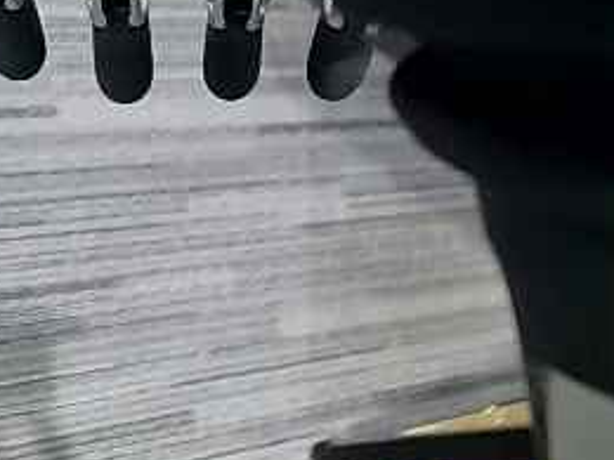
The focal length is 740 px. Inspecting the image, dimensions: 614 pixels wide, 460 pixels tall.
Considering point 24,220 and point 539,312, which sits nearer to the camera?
point 539,312

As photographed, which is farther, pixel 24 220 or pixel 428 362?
pixel 428 362

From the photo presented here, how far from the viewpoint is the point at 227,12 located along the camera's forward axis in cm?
17.2

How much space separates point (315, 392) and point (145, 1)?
1.785ft

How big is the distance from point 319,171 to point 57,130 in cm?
26.4

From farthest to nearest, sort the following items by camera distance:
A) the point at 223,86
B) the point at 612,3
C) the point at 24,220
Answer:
the point at 24,220, the point at 223,86, the point at 612,3

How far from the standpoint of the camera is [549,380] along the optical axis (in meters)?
0.079

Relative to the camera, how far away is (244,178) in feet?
2.316

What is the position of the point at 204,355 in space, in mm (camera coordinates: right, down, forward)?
(-88, 108, 629)

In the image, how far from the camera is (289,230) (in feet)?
2.338

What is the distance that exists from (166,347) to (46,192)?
0.169 meters

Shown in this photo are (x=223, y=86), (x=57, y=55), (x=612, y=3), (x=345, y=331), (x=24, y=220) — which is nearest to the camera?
(x=612, y=3)

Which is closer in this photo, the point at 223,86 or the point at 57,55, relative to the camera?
the point at 223,86

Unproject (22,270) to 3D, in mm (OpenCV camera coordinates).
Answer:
(-232, 33, 574)

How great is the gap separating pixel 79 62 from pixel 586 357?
652mm

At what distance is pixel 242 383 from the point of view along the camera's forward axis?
25.09 inches

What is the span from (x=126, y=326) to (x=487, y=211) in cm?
56.3

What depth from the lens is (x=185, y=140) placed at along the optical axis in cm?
68.7

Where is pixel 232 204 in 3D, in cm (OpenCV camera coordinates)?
(-7.0, -2.4, 69.1)

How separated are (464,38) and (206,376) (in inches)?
23.05

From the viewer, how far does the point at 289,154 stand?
740mm

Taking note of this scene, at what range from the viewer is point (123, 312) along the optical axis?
0.606m

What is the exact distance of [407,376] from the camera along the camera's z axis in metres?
0.723
